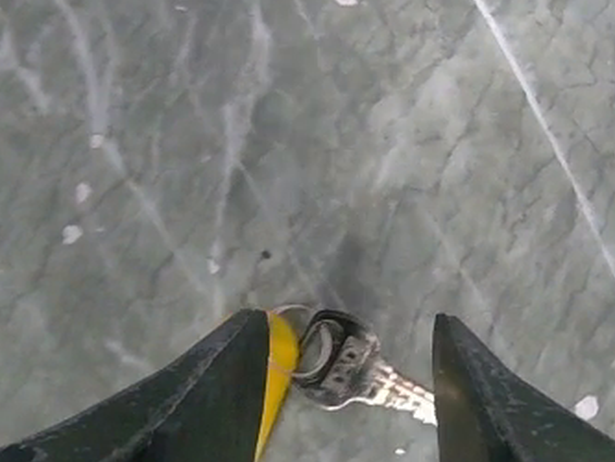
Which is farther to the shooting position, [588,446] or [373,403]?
[373,403]

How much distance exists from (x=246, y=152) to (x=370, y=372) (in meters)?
0.07

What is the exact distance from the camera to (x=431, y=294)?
193mm

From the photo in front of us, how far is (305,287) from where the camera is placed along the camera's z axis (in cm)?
19.0

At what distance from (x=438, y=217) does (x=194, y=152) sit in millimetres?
66

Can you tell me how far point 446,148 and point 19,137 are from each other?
10.9 centimetres

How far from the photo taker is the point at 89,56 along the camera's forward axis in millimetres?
188

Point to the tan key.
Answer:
(325, 357)

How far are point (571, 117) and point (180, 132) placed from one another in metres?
0.11

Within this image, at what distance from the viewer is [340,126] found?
0.632 ft

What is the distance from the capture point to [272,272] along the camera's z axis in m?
0.19

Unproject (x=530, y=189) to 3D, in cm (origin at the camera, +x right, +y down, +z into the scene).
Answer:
(6.2, -1.2, 19.7)

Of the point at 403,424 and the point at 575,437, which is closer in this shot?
the point at 575,437

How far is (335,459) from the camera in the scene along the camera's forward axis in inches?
7.43

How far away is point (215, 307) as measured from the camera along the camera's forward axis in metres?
0.19

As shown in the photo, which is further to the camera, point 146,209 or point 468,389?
point 146,209

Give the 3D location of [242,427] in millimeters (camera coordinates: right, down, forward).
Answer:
(-12, 37, 137)

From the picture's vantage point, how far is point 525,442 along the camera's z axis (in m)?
0.08
